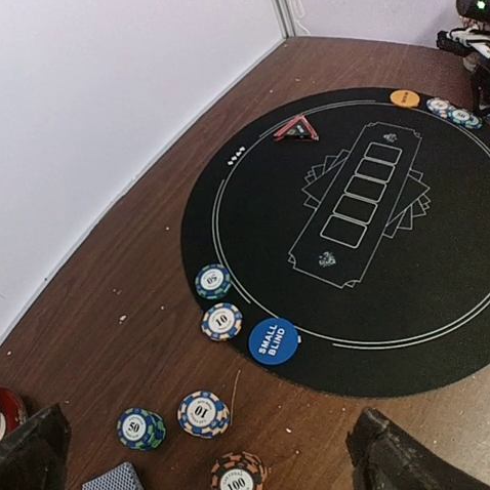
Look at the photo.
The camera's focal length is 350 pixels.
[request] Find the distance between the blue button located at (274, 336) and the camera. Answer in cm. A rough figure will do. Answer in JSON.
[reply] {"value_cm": 32}
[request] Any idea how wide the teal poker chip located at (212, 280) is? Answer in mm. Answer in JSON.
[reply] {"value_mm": 41}
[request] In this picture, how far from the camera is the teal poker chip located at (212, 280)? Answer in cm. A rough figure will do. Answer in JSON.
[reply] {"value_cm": 38}
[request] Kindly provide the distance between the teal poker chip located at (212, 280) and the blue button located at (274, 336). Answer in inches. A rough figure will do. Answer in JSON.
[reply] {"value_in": 4}
